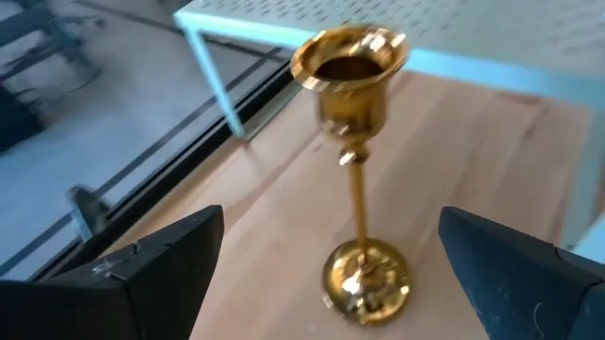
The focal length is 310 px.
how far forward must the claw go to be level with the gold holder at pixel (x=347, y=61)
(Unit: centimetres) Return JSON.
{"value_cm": 1.3}
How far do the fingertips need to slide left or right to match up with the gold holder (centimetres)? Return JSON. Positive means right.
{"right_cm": 0.4}
